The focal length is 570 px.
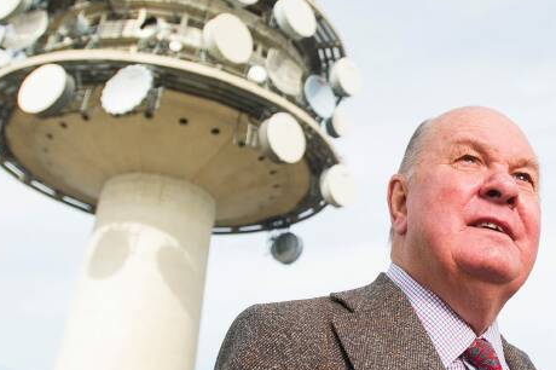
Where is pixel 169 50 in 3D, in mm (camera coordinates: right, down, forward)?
(-3676, -4675, 21114)

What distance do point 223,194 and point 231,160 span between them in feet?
7.84

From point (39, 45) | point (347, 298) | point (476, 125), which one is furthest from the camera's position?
point (39, 45)

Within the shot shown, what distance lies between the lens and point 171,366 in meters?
20.6

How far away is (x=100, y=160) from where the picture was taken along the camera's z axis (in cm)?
2321

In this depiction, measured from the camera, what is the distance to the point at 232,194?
2487cm

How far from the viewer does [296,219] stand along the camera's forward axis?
1062 inches

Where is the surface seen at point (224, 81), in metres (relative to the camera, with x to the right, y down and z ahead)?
(-1.74, -3.49, 20.26)

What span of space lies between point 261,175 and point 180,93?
4.78 meters

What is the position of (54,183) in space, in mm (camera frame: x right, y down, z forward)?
(-9421, 13, 26052)

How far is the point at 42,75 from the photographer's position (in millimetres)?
20017

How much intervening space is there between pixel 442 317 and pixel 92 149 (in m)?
21.9

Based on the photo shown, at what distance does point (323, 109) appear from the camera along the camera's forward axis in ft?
78.2

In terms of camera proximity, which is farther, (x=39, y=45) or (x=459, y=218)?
(x=39, y=45)

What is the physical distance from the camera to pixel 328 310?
2176mm

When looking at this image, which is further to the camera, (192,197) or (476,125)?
(192,197)

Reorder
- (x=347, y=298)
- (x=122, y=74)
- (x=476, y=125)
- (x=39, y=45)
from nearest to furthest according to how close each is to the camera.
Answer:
(x=347, y=298)
(x=476, y=125)
(x=122, y=74)
(x=39, y=45)

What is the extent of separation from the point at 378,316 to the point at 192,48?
2076 centimetres

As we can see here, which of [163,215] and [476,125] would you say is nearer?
[476,125]

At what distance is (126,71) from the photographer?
19.7 meters

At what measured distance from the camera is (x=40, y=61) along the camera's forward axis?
826 inches

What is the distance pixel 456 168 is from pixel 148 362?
63.8 ft

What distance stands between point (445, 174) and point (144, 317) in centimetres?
1927
